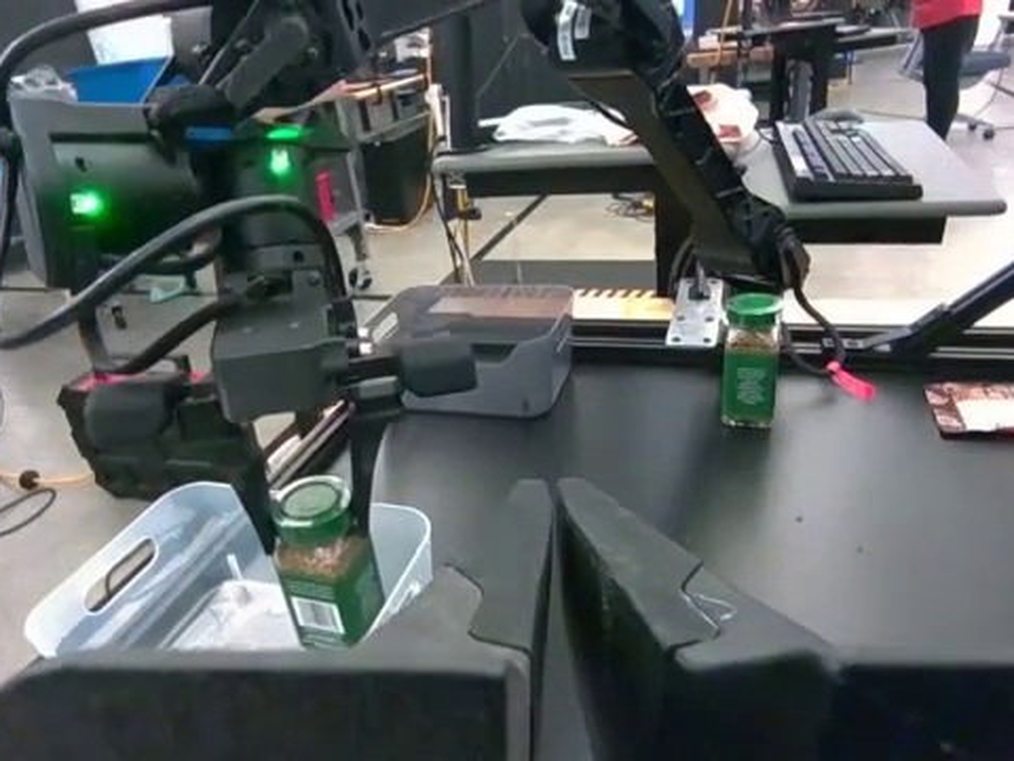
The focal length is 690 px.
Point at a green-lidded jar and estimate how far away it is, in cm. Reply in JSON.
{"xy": [326, 552], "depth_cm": 35.9}
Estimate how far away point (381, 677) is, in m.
0.035
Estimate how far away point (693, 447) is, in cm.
56.8
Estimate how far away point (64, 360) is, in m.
3.296
